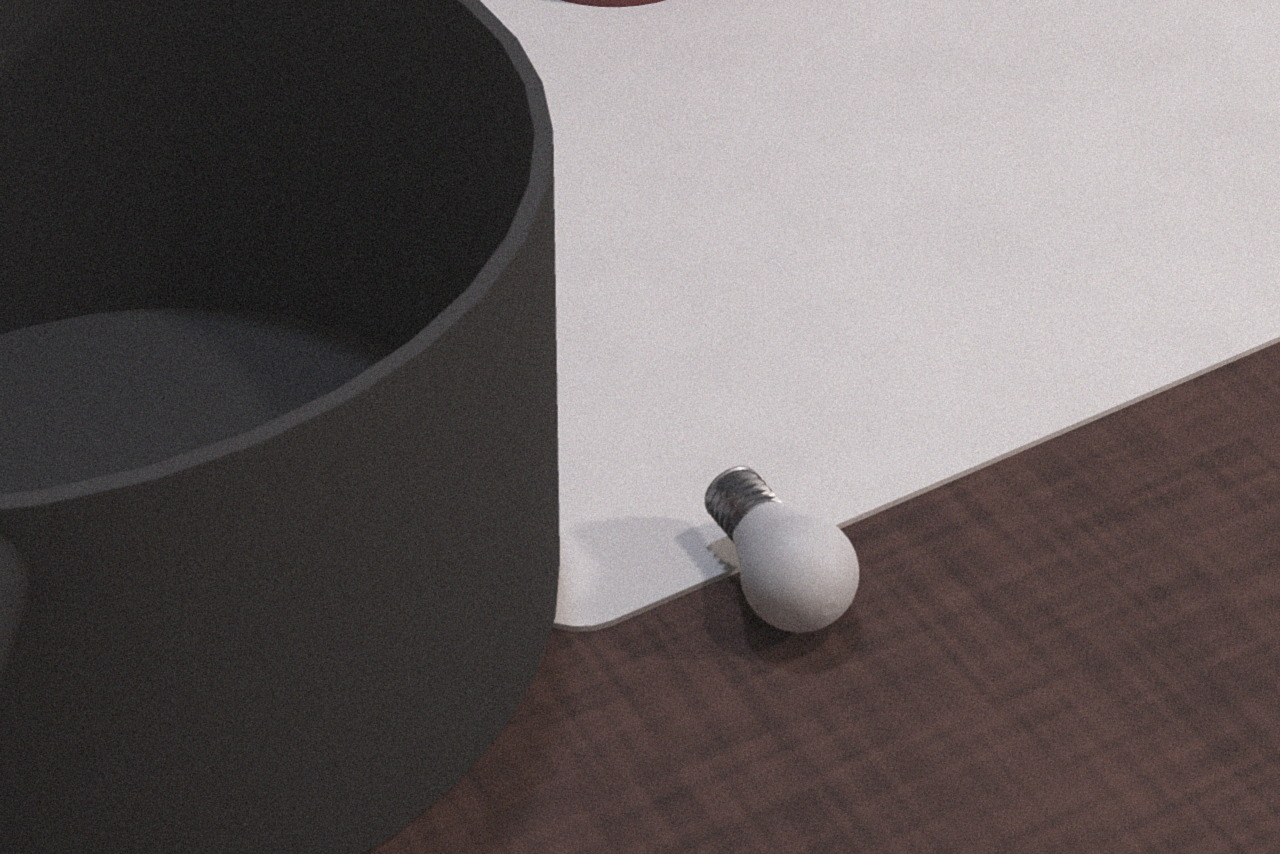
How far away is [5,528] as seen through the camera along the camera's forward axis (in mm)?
307

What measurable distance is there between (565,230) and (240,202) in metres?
0.078

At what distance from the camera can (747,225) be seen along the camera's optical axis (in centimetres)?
51.4

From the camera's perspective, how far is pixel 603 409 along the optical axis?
46.6cm

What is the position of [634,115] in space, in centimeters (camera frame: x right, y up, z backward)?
(-0.1, 7.4, -54.9)

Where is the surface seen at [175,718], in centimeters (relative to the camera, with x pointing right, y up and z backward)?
(-6.8, -4.3, -33.9)

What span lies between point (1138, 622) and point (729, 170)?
0.161 metres

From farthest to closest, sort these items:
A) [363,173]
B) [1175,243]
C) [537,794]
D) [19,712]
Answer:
1. [1175,243]
2. [363,173]
3. [537,794]
4. [19,712]

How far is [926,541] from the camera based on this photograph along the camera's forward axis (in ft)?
1.436

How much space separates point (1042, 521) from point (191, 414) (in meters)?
0.168

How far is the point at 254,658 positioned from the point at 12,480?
128 millimetres

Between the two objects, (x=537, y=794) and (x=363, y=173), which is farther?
(x=363, y=173)

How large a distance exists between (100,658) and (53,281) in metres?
0.171

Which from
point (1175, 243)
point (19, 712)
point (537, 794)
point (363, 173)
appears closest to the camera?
point (19, 712)

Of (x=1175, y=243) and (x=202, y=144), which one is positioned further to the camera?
(x=1175, y=243)

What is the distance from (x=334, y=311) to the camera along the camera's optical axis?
0.479 meters

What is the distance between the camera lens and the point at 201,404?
0.463 metres

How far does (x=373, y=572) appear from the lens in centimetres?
34.4

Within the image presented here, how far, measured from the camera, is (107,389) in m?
0.467

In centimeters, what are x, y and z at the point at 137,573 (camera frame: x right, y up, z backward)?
(-6.9, -2.0, -31.9)

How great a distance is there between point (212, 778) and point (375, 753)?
0.096 ft

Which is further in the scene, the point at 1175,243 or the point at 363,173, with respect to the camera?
the point at 1175,243

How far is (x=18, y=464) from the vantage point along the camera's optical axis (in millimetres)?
450
